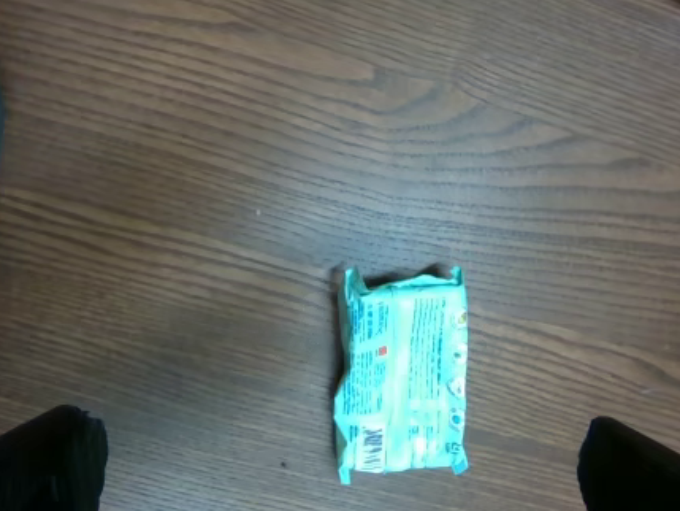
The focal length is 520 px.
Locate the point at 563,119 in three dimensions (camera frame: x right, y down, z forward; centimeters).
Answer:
(13.9, -8.4, 32.0)

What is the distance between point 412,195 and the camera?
1.010ft

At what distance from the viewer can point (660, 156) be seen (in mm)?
331

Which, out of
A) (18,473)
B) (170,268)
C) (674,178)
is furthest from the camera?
(674,178)

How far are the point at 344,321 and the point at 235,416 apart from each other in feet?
0.283

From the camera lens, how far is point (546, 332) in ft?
1.058

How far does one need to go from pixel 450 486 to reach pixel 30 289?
271 millimetres

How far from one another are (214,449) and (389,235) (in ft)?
0.526

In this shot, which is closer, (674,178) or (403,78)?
(403,78)

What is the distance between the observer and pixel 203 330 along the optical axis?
0.963 feet

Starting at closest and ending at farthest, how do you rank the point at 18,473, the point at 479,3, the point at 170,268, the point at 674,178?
1. the point at 18,473
2. the point at 170,268
3. the point at 479,3
4. the point at 674,178

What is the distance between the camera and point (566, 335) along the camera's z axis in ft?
1.065

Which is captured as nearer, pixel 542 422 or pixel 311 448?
pixel 311 448

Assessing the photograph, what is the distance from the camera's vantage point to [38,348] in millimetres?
282

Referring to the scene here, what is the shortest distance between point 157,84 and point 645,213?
309 millimetres

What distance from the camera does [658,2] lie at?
1.075 feet

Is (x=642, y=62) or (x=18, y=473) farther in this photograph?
(x=642, y=62)

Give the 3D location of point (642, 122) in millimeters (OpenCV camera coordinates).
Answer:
(194, -85, 328)

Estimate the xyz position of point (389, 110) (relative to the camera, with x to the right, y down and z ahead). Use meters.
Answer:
(0.029, -0.086, 0.304)

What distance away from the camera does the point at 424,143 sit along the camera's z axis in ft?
1.011

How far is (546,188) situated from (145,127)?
24.1 cm

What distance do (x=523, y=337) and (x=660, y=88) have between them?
0.183m

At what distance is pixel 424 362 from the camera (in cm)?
28.3
